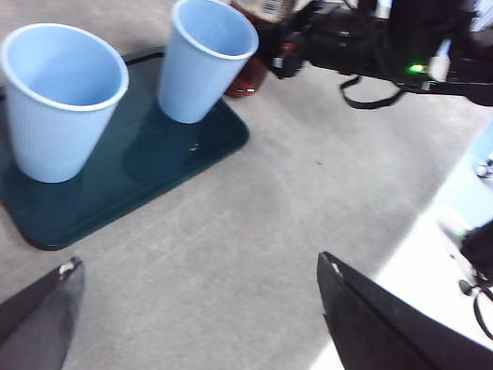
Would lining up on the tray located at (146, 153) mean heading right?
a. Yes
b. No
b.

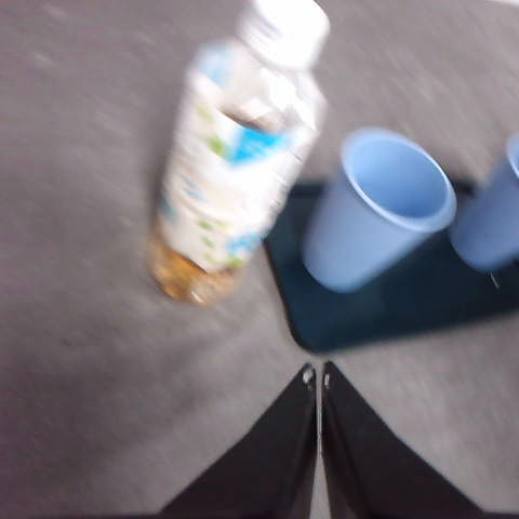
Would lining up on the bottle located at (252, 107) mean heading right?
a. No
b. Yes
a.

